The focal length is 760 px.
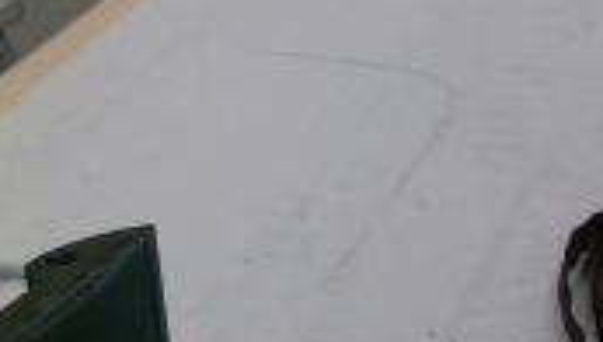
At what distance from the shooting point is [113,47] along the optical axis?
477 mm

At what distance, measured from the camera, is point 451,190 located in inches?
11.68

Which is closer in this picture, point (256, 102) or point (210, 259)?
point (210, 259)

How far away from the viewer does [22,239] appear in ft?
1.149

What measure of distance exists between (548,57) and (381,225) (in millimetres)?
127

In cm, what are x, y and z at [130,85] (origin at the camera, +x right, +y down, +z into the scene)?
(-8.9, -4.5, 43.4)

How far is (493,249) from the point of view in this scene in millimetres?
264

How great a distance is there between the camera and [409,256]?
27.5cm

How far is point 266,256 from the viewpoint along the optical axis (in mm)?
297

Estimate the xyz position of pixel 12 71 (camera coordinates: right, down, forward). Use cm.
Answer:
(-16.8, -5.8, 49.3)

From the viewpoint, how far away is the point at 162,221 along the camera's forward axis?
33.3 centimetres

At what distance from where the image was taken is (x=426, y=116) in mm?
338

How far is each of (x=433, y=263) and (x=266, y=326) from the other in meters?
0.063

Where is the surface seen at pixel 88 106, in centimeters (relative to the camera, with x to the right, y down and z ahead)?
(-10.8, -3.3, 42.7)

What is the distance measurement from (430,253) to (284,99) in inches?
5.44

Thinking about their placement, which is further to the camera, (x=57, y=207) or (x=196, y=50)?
(x=196, y=50)

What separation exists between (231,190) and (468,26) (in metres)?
0.152

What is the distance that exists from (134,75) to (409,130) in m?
0.178

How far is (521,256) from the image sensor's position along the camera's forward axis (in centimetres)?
25.9

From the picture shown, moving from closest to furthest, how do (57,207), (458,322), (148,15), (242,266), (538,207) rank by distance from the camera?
(458,322) → (538,207) → (242,266) → (57,207) → (148,15)

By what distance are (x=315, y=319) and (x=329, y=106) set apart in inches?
5.15

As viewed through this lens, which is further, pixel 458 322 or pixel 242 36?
pixel 242 36

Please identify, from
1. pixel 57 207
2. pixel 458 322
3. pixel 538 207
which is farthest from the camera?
pixel 57 207
